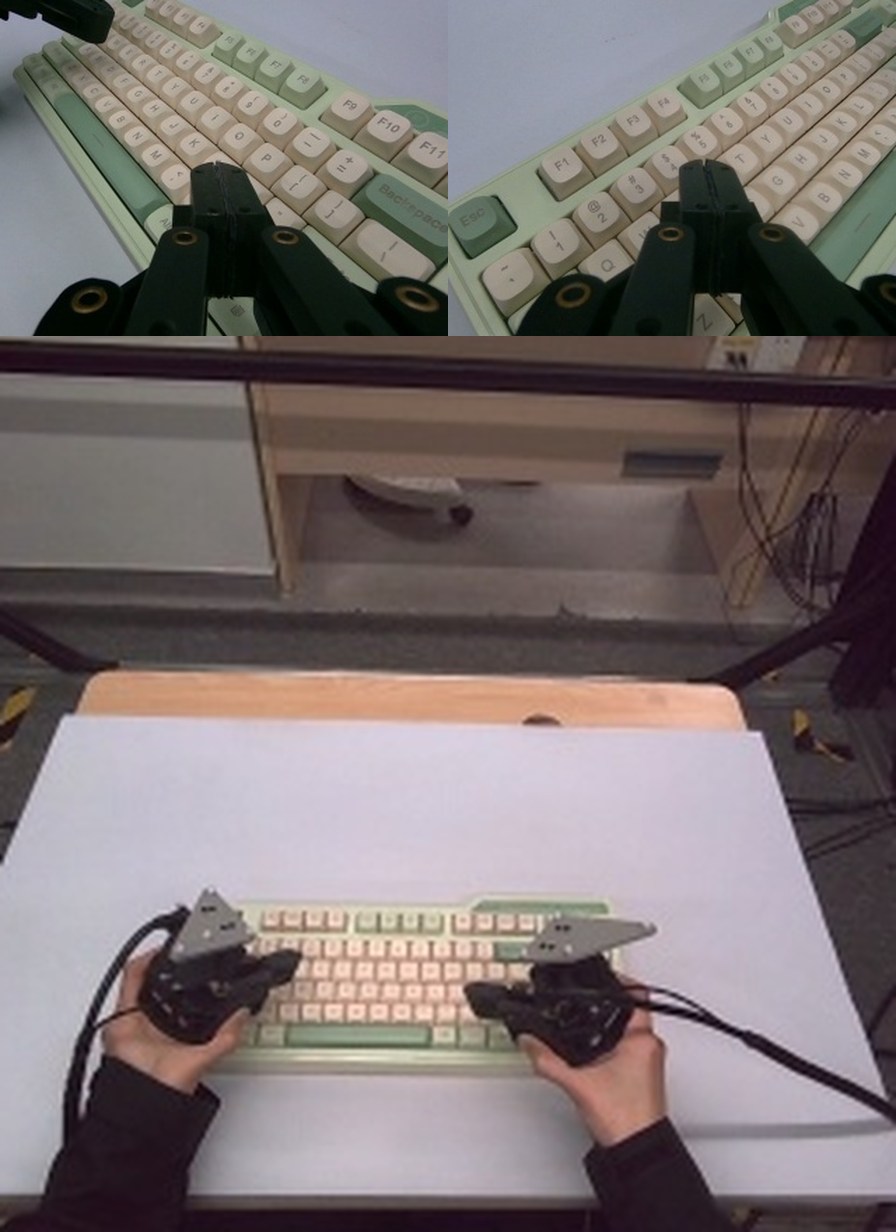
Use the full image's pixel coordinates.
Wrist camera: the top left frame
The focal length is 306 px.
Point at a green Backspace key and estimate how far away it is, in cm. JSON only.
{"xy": [415, 209], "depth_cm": 11.5}
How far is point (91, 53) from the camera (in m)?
0.23
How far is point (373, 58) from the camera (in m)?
0.21
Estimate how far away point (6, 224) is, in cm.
19.1
